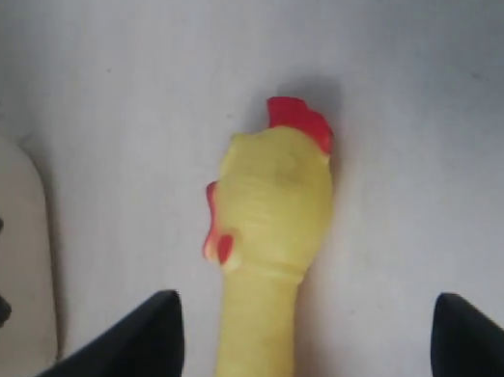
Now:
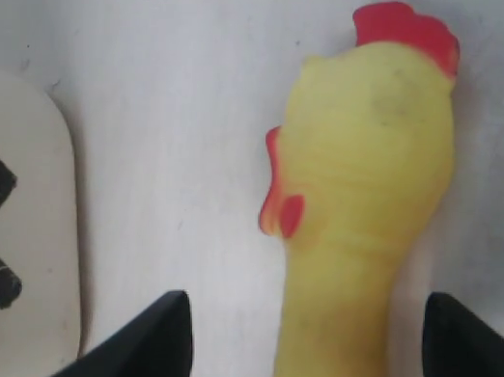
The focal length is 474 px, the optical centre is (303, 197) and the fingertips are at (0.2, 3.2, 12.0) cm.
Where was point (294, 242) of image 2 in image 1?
[227, 266]
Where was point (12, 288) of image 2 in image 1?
[3, 311]
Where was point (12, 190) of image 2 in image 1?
[0, 232]
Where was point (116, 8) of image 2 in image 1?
[81, 78]
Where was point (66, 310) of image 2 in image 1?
[45, 329]
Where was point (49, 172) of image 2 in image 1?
[27, 214]
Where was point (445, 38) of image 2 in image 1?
[323, 128]
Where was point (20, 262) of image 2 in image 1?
[9, 290]
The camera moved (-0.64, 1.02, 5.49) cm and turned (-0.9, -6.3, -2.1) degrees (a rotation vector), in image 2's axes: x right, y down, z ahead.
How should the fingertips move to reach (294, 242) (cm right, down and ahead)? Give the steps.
Same point in image 1: (227, 266)
Lens distortion: small
Without the rotation = (227, 266) rotated by (0.9, 6.3, 2.1) degrees = (278, 256)
Disparity in x = 278 - 294 = -16 px
Pixels from centre = 278 - 303 = -25 px
Depth = (focal length · move right - pixels from centre · move ahead) / disparity = (474 · (-0.64) - (-25) · 5.49) / (-16) = (-303.36 - (-137.25)) / (-16) = -166.11 / (-16) = 10.4 cm
Right of the camera = (x - centre x) · depth / focal length = (294 - 303) · 10.4 / 474 = -0.2 cm
Down from the camera = (y - centre y) · depth / focal length = (242 - 197) · 10.4 / 474 = 1.0 cm
Offset = (right, down, depth) - fingertips = (-0.2, 1.0, 10.4) - (0.2, 3.2, 12.0) = (-0.4, -2.2, -1.6) cm
Between the fingers? no
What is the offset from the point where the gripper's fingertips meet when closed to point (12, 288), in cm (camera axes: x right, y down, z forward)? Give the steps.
Same point in image 1: (3, 311)
Lens distortion: small
Without the rotation = (3, 311) rotated by (0.9, 6.3, 2.1) degrees = (69, 287)
Disparity in x = 69 - 12 = 57 px
Pixels from centre = 69 - 303 = -234 px
Depth = (focal length · move right - pixels from centre · move ahead) / disparity = (474 · (-0.64) - (-234) · 5.49) / 57 = (-303.36 - (-1284.66)) / 57 = 981.3 / 57 = 17.2 cm
Right of the camera = (x - centre x) · depth / focal length = (12 - 303) · 17.2 / 474 = -10.6 cm
Down from the camera = (y - centre y) · depth / focal length = (288 - 197) · 17.2 / 474 = 3.3 cm
Offset = (right, down, depth) - fingertips = (-10.6, 3.3, 17.2) - (0.2, 3.2, 12.0) = (-10.8, 0.1, 5.2) cm
Between the fingers? no
